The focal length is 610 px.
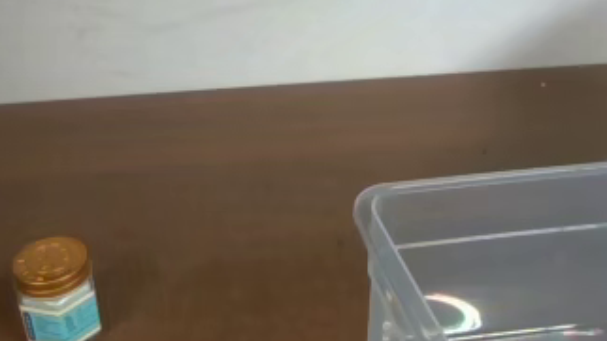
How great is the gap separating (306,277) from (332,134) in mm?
195

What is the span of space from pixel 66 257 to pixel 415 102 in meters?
0.39

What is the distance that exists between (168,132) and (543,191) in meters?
0.33

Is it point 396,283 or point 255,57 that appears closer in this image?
point 396,283

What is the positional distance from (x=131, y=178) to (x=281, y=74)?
0.23 m

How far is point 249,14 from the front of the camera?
59.3 centimetres

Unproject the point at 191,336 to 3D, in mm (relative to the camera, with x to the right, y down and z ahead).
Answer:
(-61, 90, 328)

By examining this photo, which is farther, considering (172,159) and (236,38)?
(236,38)

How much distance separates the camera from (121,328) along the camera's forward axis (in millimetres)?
330

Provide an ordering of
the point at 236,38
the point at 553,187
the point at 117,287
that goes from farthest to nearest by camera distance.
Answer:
1. the point at 236,38
2. the point at 117,287
3. the point at 553,187

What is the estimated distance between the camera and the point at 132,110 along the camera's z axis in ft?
1.89

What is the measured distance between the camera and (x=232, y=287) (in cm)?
36.5

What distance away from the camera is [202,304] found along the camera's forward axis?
0.35 metres

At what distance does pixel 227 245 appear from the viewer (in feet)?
1.31

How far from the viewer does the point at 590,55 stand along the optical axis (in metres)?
0.70

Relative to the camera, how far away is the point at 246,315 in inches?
13.60

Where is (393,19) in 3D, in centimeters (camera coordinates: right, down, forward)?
(8.7, -15.1, 63.0)

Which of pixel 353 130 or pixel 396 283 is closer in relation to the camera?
pixel 396 283

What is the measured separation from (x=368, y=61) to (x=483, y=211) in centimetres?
37.5

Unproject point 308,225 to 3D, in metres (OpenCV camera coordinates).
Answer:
(0.002, 0.037, 0.423)

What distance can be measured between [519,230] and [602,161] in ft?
0.83

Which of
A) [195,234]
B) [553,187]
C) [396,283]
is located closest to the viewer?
[396,283]

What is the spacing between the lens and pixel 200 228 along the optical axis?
1.362 ft
